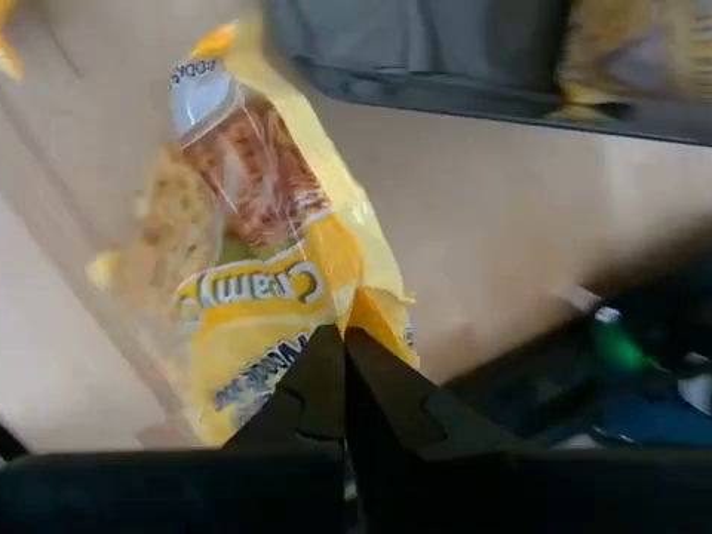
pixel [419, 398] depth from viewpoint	7.2 centimeters
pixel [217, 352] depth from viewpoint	12.2 centimeters
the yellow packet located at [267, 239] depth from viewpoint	11.2 centimeters
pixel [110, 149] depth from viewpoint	18.3 centimeters
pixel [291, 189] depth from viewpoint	10.8 centimeters
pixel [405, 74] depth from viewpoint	20.7 centimeters
